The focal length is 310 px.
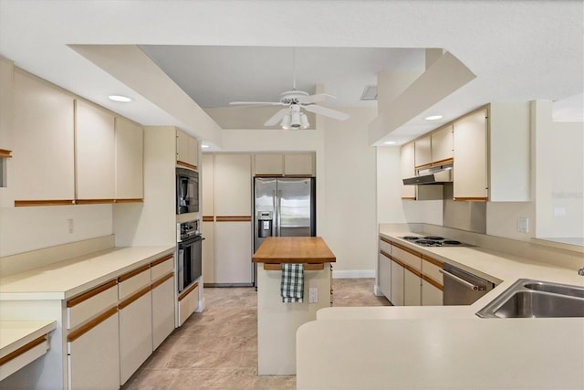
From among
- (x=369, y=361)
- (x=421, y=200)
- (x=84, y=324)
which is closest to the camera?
(x=369, y=361)

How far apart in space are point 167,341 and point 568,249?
339 centimetres

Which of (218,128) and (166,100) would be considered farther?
(218,128)

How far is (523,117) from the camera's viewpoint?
7.93 ft

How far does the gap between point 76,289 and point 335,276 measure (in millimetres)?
4199

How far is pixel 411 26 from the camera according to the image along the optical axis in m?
1.35

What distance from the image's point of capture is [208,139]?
3877mm

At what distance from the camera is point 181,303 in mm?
3256

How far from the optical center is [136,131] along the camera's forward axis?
3051mm

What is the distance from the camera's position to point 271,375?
247 centimetres

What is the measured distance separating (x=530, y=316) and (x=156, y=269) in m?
2.70

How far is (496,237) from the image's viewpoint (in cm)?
289

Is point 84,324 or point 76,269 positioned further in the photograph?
point 76,269

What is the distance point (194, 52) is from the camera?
338 centimetres

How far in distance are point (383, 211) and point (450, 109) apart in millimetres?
2051

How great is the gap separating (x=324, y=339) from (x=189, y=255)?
2838 millimetres

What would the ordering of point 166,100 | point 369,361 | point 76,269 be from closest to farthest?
point 369,361
point 76,269
point 166,100

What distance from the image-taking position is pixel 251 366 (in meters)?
2.60

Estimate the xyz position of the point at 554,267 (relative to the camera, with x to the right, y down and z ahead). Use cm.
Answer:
(182, 50, 219)

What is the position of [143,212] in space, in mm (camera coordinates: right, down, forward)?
(-1517, 177, 3221)

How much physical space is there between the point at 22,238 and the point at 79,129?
833mm

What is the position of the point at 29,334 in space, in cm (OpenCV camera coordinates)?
(-124, 66, 149)

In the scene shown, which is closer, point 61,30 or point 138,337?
point 61,30
